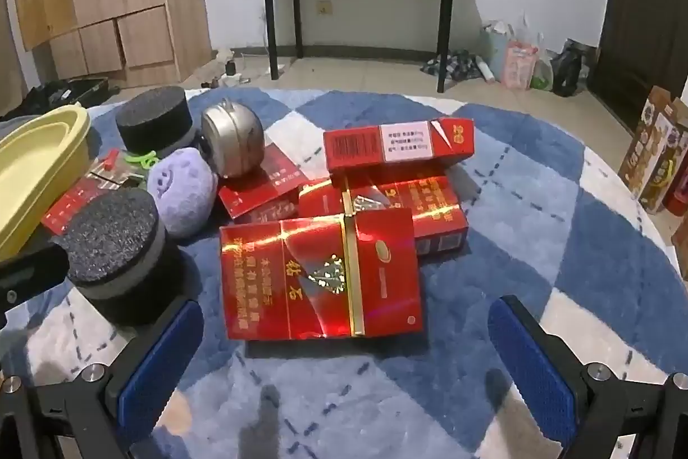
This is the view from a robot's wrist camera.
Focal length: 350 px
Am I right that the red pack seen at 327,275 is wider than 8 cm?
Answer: nope
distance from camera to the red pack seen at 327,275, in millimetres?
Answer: approximately 149 mm
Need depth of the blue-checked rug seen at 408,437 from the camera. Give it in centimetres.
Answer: approximately 12.4 cm
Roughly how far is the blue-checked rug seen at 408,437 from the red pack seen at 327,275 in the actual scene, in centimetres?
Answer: approximately 8.2 cm
